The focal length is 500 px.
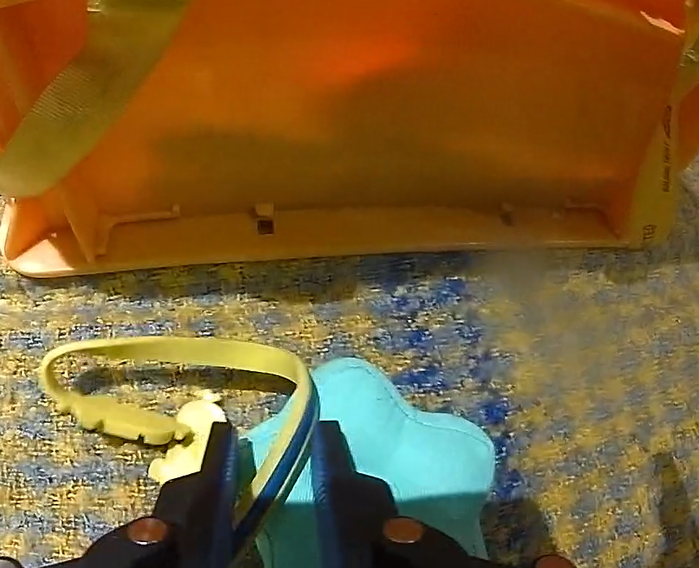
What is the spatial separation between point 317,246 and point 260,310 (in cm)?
2.9

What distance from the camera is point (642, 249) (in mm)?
208

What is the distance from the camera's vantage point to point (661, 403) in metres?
0.173

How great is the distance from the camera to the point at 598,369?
0.176 meters

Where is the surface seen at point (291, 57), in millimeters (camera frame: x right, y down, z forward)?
(-13, -58, 118)

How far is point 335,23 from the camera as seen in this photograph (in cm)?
11.1

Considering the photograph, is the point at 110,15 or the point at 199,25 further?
the point at 199,25

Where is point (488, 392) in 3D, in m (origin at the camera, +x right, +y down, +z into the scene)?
(0.049, 0.037, 0.165)

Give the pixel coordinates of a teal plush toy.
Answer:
[388,471]

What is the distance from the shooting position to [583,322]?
0.185 m

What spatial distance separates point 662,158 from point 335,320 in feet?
0.475

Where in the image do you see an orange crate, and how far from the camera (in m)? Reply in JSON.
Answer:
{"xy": [360, 104], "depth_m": 0.137}

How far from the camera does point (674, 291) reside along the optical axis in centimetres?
20.1

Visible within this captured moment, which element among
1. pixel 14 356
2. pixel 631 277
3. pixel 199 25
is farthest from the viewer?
pixel 631 277

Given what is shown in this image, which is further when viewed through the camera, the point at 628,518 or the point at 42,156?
the point at 628,518

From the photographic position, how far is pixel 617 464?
15.8cm

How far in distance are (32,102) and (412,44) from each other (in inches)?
3.82

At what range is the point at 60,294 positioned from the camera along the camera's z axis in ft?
0.505

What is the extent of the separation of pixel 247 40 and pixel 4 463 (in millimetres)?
144
